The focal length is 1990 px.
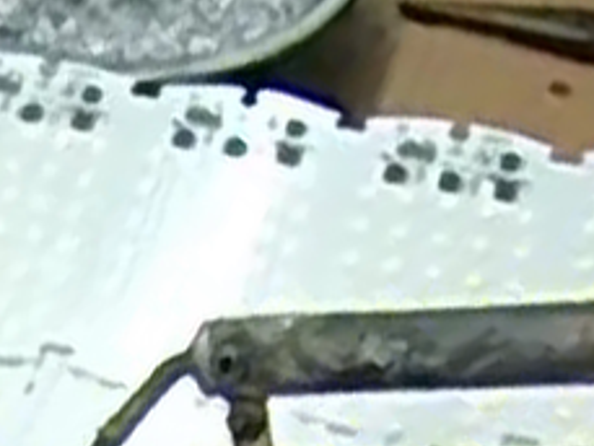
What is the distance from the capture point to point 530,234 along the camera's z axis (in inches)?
17.68

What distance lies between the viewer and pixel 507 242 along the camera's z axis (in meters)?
0.447

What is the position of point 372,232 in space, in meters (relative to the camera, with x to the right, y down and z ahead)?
(0.017, 0.002, 0.449)

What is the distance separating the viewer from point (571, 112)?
0.559 m

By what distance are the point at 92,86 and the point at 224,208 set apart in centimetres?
4.7

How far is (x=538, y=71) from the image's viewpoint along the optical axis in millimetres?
561

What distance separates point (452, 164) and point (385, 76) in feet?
0.396

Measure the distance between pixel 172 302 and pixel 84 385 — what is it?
0.029 metres

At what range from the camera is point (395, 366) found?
0.998ft

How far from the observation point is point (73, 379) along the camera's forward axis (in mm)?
421

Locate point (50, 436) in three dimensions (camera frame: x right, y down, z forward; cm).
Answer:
(-5.1, 4.4, 41.0)

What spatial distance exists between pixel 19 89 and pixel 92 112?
19mm

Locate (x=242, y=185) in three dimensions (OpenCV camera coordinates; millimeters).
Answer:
(-12, -9, 455)

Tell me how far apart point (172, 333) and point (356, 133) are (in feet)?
0.227

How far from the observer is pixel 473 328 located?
0.300 m

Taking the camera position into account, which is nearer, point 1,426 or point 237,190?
point 1,426

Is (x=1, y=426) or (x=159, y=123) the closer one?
(x=1, y=426)

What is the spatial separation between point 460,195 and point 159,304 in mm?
74

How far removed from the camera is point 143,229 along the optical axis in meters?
0.446

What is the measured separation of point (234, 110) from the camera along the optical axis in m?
0.467
